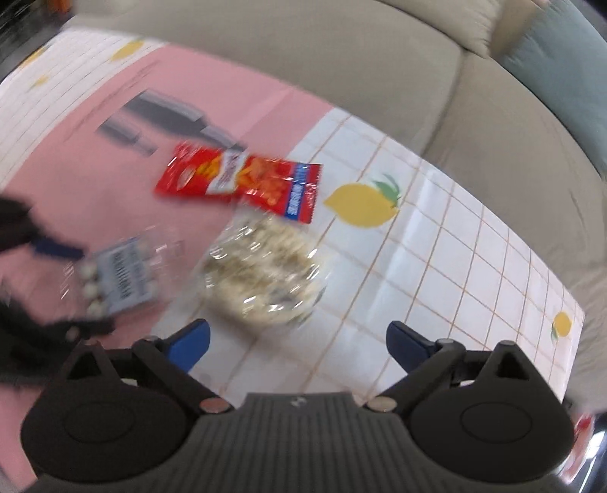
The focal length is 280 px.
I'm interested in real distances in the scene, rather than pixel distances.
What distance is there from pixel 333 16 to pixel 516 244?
0.477 meters

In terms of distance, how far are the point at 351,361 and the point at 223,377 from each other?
0.097 meters

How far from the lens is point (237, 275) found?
0.195 metres

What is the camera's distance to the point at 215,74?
0.298 m

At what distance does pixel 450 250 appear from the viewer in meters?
0.257

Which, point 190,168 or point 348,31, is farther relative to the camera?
point 348,31

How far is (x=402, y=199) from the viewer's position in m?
0.269

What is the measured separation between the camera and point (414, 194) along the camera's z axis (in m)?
0.274

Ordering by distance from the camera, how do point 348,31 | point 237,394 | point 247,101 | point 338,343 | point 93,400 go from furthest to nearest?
point 348,31, point 247,101, point 338,343, point 237,394, point 93,400

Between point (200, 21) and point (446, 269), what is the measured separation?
20.86 inches

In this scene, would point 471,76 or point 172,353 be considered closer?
point 172,353

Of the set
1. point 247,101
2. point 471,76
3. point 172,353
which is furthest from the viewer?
point 471,76

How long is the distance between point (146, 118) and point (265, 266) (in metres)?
0.222

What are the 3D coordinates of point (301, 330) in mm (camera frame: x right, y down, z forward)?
(-2, 63, 207)

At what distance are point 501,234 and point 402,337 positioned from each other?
0.878ft

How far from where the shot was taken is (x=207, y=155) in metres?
0.240

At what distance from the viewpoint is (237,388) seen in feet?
0.602

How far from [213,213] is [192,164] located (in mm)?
53

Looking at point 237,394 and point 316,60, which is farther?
point 316,60

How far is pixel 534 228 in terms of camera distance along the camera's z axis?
306 millimetres

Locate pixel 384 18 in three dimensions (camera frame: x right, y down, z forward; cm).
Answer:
(16.8, -47.0, 42.4)

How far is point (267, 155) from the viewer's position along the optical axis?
26.0 centimetres

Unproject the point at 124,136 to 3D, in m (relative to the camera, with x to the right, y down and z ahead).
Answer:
(-0.192, -0.121, 0.245)
